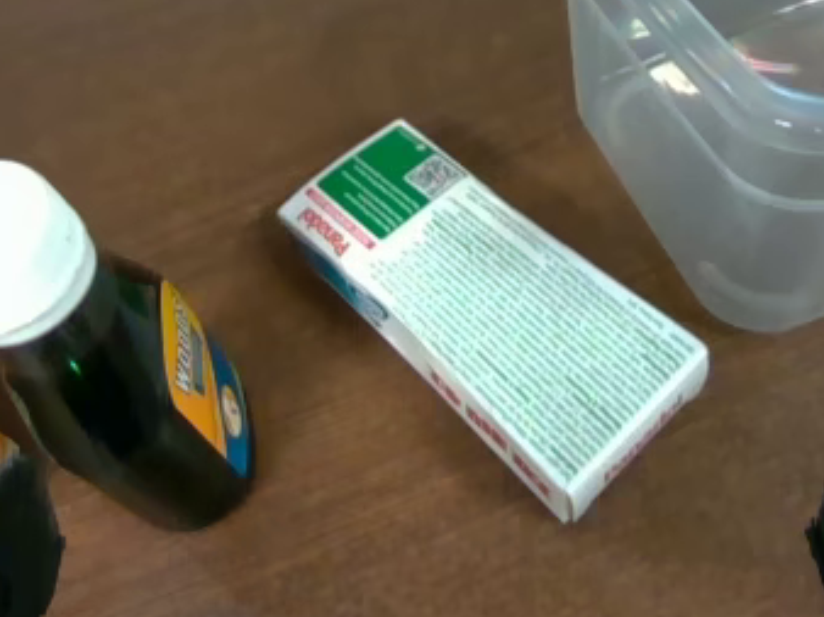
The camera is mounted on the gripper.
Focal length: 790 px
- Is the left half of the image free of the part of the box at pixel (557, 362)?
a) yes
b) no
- a) yes
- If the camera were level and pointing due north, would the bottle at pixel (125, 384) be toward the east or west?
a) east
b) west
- b) west
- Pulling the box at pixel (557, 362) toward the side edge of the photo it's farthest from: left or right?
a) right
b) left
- b) left
